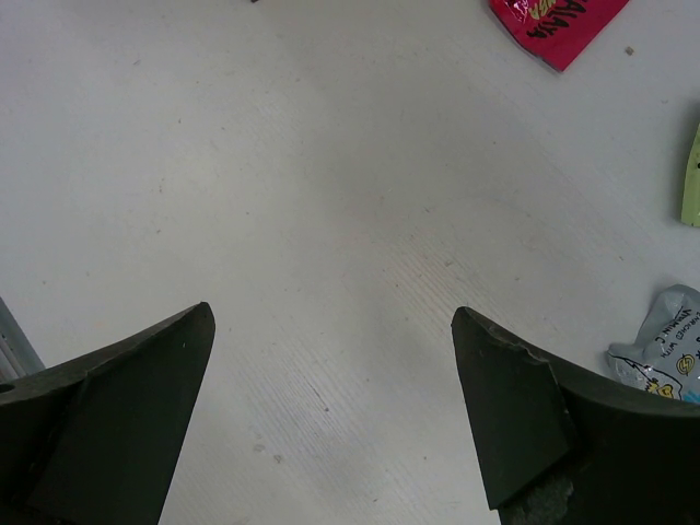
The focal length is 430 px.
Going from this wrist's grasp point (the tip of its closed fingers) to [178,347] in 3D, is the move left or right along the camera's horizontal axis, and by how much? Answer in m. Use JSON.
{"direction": "left", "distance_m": 0.042}

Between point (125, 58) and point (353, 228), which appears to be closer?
point (353, 228)

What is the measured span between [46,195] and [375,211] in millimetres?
269

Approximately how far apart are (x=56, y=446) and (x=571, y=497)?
8.8 centimetres

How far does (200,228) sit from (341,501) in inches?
8.64

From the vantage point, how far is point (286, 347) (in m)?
0.304

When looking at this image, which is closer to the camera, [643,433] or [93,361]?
[643,433]

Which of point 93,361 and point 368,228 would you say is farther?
point 368,228

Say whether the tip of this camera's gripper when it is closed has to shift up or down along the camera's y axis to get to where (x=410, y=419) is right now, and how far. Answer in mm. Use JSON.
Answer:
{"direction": "down", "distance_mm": 85}

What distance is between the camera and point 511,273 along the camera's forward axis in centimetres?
29.1

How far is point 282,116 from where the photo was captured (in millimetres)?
326

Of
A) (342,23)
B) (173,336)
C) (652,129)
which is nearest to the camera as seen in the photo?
(173,336)

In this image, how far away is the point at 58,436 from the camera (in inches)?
2.79

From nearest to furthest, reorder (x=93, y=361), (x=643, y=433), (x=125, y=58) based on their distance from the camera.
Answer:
(x=643, y=433) < (x=93, y=361) < (x=125, y=58)

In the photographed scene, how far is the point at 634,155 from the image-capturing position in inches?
11.40

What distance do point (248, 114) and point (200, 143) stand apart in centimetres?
4.4

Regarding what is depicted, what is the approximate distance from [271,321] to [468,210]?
160mm

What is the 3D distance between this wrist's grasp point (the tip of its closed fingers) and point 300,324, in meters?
0.160

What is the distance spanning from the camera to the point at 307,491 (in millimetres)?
290

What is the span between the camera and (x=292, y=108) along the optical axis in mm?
326

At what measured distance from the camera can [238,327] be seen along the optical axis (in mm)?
310

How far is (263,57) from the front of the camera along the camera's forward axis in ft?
1.098

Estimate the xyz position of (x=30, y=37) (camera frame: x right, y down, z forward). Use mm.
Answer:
(-276, -199, 365)

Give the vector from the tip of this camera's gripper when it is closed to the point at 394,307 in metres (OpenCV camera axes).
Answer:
(0.037, 0.010, 0.149)

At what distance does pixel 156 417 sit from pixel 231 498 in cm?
22.8

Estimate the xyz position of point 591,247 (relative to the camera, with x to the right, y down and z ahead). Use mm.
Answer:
(162, -14, 286)

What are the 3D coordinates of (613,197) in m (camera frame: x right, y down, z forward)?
(0.178, -0.049, 0.288)
